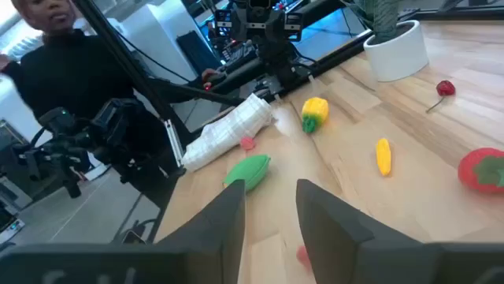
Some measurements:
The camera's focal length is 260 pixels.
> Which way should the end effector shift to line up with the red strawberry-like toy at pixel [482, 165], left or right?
right
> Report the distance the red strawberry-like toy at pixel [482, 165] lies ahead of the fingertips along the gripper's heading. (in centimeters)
9.7
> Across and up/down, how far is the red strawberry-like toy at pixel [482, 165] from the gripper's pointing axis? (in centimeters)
18.5 right / 3.5 down
